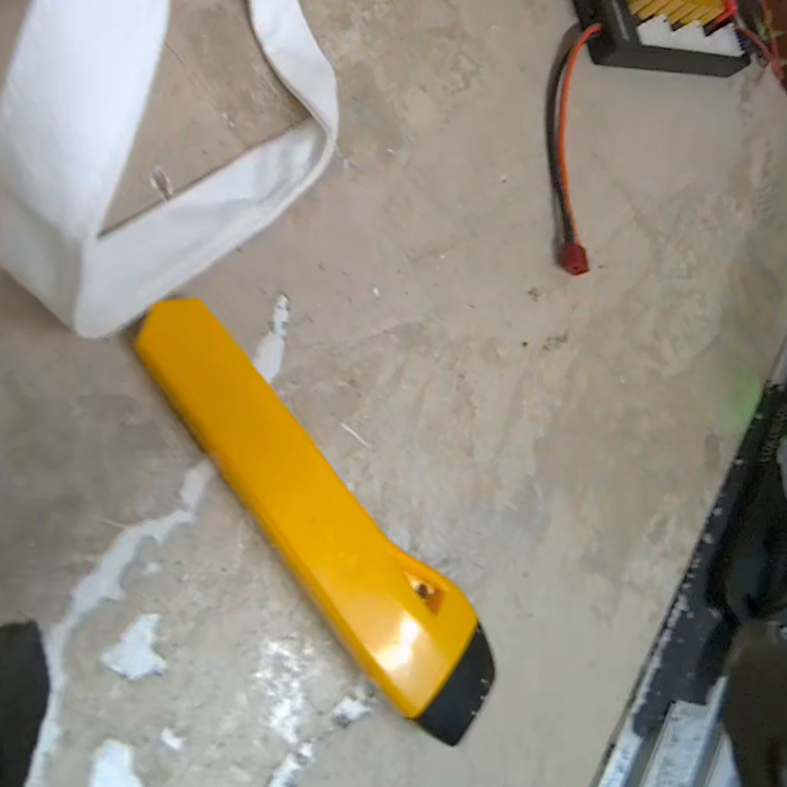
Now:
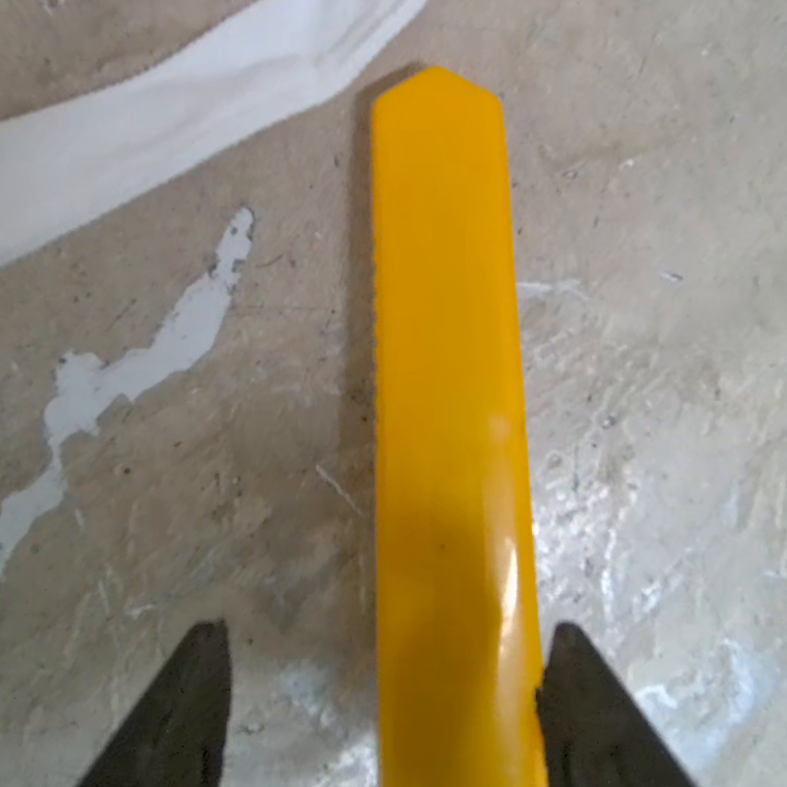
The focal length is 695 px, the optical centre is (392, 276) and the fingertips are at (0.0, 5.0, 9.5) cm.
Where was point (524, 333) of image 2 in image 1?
[417, 340]
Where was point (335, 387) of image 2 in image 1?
[342, 381]
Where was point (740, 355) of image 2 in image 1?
[502, 339]
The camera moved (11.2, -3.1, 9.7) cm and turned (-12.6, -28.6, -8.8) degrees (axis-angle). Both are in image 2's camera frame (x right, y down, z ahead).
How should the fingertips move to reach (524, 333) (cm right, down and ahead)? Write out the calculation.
Same point in image 1: (417, 340)
Lens distortion: small
Corrected for the turn = (417, 340) rotated by (12.6, 28.6, 8.8) degrees = (805, 215)
Parallax in x = 805 - 524 = 281 px
Pixels from centre = 805 - 392 = 413 px
Depth = (focal length × move right - pixels from centre × move ahead) / parallax = (695 × 11.2 - 413 × 9.7) / 281 = (7784 - 4006.1) / 281 = 3777.9 / 281 = 13.4 cm
Right of the camera = (x - centre x) × depth / focal length = (524 - 392) × 13.4 / 695 = 2.5 cm
Down from the camera = (y - centre y) × depth / focal length = (333 - 276) × 13.4 / 695 = 1.1 cm
From the fingertips = (right, down, depth) - fingertips = (2.5, 1.1, 13.4) - (0.0, 5.0, 9.5) = (2.5, -3.9, 3.9) cm
Between the fingers? no
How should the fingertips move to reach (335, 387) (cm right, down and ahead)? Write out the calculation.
Same point in image 1: (342, 381)
Lens distortion: small
Corrected for the turn = (342, 381) rotated by (12.6, 28.6, 8.8) degrees = (702, 246)
Parallax in x = 702 - 335 = 367 px
Pixels from centre = 702 - 392 = 310 px
Depth = (focal length × move right - pixels from centre × move ahead) / parallax = (695 × 11.2 - 310 × 9.7) / 367 = (7784 - 3007) / 367 = 4777 / 367 = 13.0 cm
Right of the camera = (x - centre x) × depth / focal length = (335 - 392) × 13.0 / 695 = -1.1 cm
Down from the camera = (y - centre y) × depth / focal length = (387 - 276) × 13.0 / 695 = 2.1 cm
From the fingertips = (right, down, depth) - fingertips = (-1.1, 2.1, 13.0) - (0.0, 5.0, 9.5) = (-1.1, -2.9, 3.5) cm
Between the fingers? no
